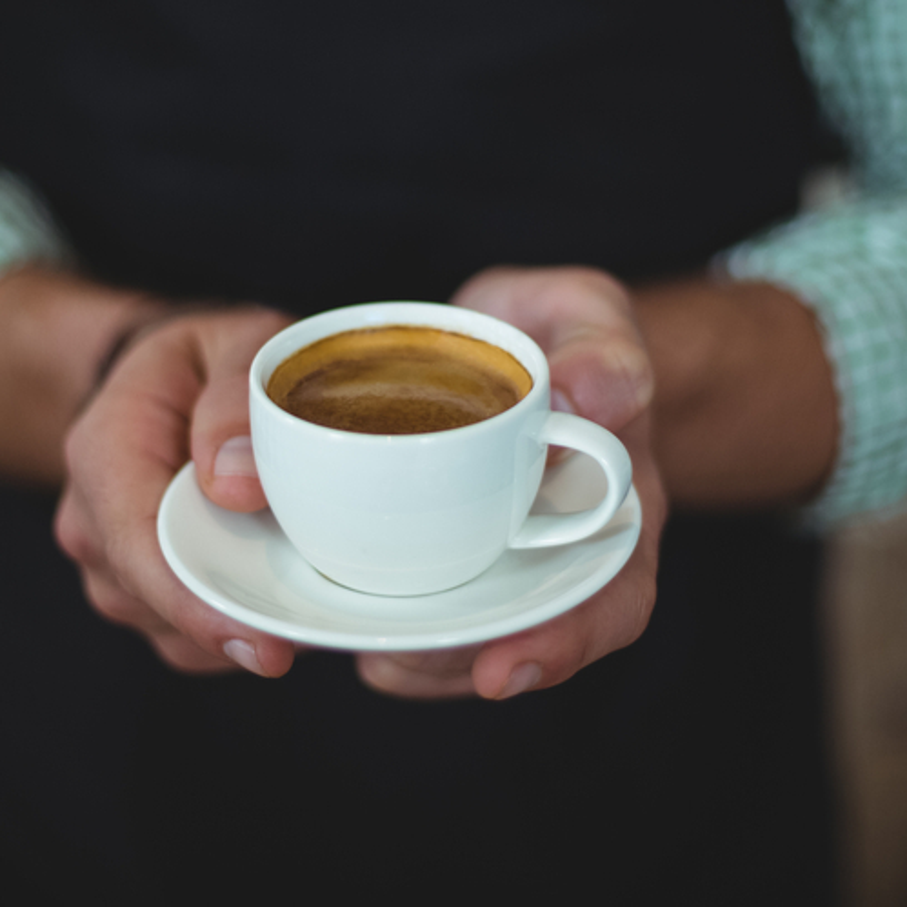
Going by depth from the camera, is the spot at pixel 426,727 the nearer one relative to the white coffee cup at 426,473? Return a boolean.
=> false
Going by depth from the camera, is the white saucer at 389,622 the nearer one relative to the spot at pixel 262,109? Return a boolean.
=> true
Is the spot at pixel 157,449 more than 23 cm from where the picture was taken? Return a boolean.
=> true
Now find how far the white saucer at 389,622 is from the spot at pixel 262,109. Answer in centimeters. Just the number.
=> 26.6
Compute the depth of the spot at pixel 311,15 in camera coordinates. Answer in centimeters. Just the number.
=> 66.0
